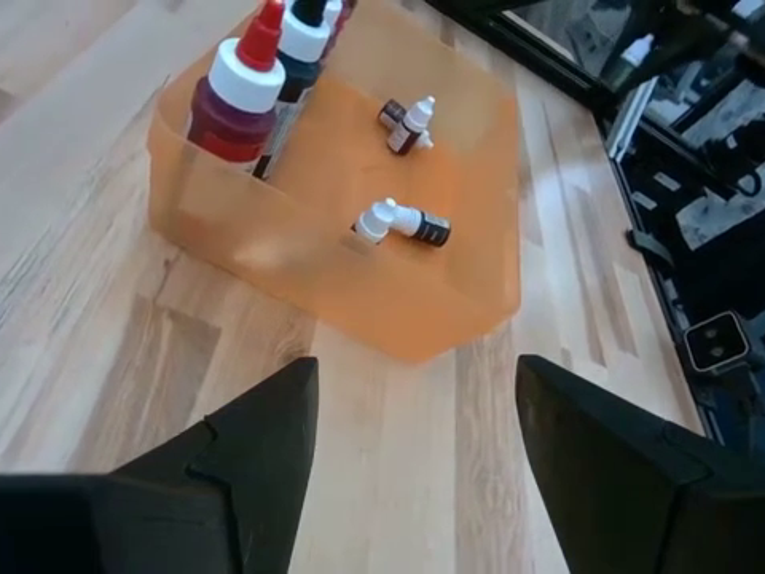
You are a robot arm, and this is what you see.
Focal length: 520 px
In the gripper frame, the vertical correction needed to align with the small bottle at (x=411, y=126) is 4.0 cm up.
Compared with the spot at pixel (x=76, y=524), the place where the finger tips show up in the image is higher.
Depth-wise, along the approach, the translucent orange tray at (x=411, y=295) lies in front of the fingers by 12.9 cm.
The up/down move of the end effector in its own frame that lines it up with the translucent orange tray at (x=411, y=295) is 2.8 cm down.
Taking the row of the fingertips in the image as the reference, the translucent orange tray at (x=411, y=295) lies above it.
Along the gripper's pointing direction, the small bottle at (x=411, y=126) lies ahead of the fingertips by 30.5 cm.
